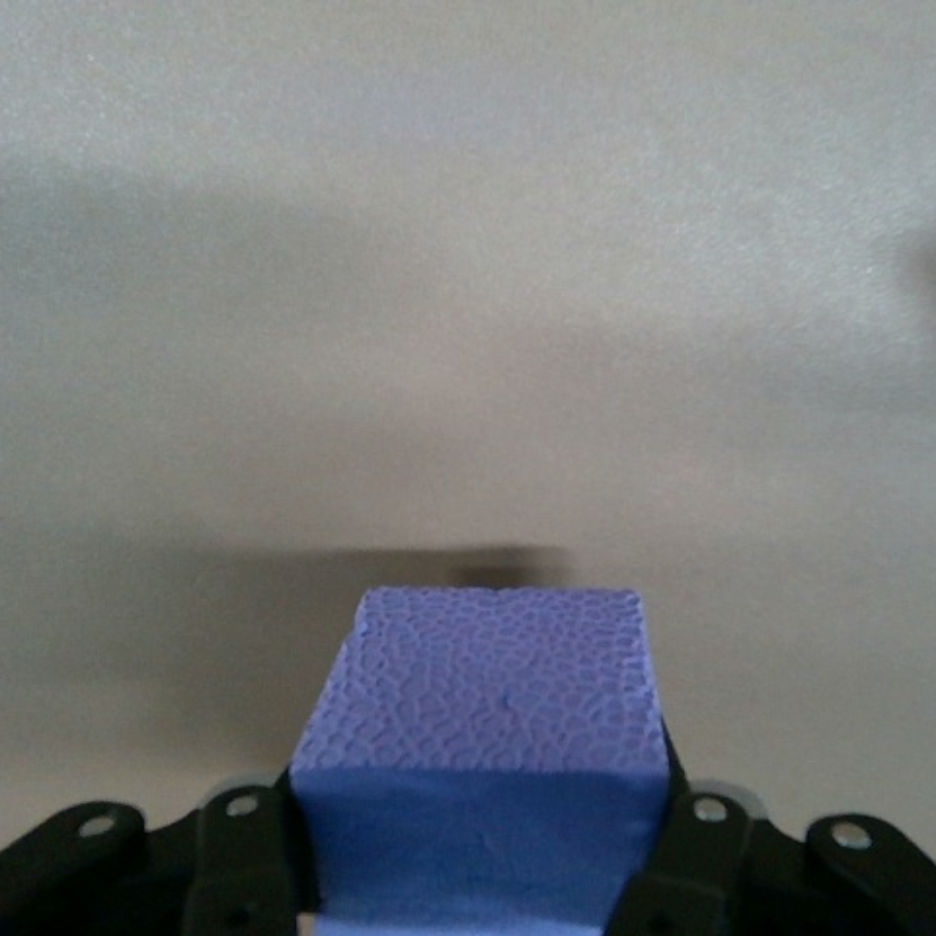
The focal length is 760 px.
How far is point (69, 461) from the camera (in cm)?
17.4
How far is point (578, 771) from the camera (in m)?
0.111
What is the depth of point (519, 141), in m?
0.164
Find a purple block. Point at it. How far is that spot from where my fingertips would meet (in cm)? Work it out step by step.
Where the fingertips would meet: at (496, 762), depth ≈ 16.4 cm
Purple block: at (480, 765), depth ≈ 11.2 cm
Ahead = object depth − fingertip depth = 11.2 − 16.4 = -5.2 cm
Right of the fingertips ≈ 0.1 cm
Down from the fingertips ≈ -1.9 cm
Straight-line distance = √(ahead² + right² + down²) = √((-5.2)² + 0.1² + (-1.9)²) = 5.5 cm
